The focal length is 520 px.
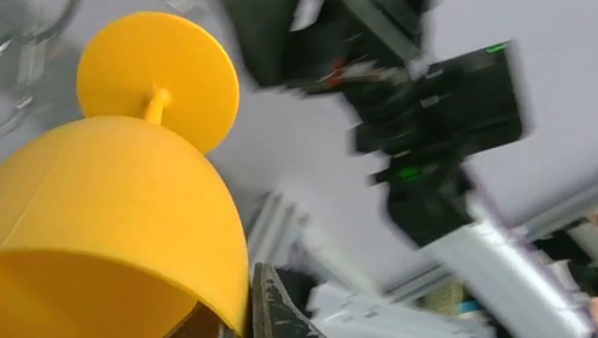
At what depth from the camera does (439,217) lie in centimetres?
42.6

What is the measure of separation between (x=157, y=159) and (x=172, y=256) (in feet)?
0.114

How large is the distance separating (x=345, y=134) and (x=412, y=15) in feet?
1.644

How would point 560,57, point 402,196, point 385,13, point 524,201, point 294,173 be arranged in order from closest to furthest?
point 385,13 < point 402,196 < point 560,57 < point 524,201 < point 294,173

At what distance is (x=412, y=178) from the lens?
16.32 inches

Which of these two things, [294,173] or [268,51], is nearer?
[268,51]

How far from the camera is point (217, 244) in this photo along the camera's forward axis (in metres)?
0.116

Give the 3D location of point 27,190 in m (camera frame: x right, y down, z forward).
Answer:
(-0.058, 0.005, 0.106)

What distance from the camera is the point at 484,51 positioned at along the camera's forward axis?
0.384 m

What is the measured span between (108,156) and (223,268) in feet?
0.127

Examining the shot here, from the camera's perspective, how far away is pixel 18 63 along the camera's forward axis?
665mm

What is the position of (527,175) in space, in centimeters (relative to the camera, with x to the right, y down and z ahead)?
(32.7, 1.0, 77.5)

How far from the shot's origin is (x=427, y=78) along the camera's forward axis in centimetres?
38.5

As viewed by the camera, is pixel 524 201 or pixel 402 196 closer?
pixel 402 196

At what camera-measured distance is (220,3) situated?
306 mm

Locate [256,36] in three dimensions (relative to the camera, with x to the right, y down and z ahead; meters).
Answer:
(-0.027, -0.082, 0.330)

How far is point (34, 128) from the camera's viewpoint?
0.610 m

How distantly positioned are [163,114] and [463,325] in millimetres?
439

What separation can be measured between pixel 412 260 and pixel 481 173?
210 mm

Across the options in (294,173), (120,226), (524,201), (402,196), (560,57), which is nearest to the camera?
(120,226)

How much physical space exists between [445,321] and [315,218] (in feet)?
1.259

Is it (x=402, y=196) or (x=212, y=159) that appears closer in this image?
(x=402, y=196)

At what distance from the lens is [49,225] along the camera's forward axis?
0.095m
